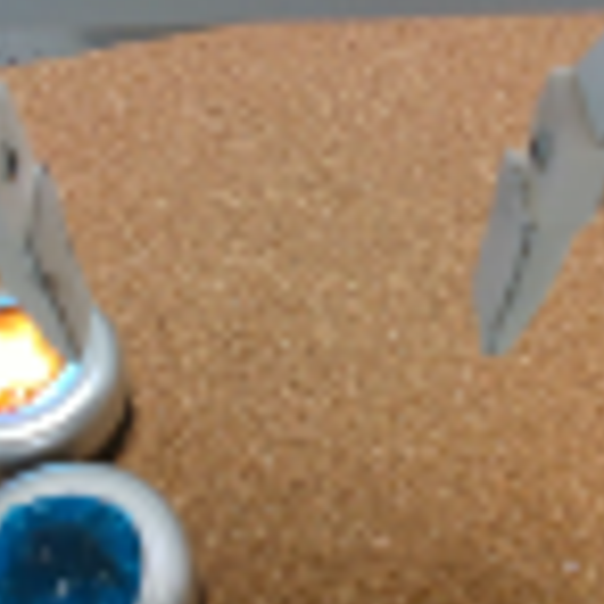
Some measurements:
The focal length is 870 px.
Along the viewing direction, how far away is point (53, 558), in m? It's about 0.23 metres away.
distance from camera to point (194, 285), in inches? Depth: 14 inches.
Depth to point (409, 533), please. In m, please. Estimated at 0.28 metres.
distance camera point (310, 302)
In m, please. Point (310, 302) sits about 0.34 metres away.
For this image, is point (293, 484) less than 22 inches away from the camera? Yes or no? Yes
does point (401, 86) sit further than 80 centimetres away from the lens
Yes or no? No
